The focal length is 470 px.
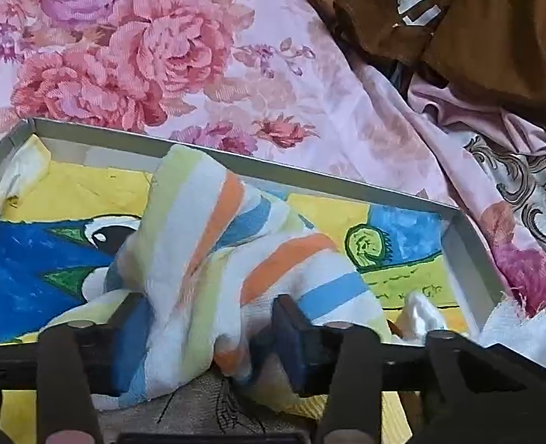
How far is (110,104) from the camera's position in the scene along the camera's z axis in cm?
41.2

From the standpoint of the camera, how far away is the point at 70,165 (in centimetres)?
32.1

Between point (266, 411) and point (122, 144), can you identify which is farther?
point (122, 144)

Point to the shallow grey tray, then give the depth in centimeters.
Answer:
[467, 255], 35.9 centimeters

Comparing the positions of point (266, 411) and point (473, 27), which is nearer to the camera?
point (266, 411)

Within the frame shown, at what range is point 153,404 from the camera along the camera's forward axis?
0.511 ft

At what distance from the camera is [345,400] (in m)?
0.07

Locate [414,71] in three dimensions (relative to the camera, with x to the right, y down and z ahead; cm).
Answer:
(17.2, -17.4, 52.9)

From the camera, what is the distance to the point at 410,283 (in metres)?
0.34

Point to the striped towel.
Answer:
(237,255)

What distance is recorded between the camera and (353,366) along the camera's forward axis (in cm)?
8.7

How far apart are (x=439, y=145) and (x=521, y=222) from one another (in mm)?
116

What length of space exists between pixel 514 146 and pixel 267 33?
1.023 feet

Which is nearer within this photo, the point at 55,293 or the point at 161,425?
the point at 161,425

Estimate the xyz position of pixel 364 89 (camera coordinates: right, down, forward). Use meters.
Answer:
(0.107, -0.149, 0.523)

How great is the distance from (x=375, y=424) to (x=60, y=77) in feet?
1.41

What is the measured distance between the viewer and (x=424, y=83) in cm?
51.7

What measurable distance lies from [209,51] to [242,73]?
45mm

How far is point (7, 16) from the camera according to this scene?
38.9cm
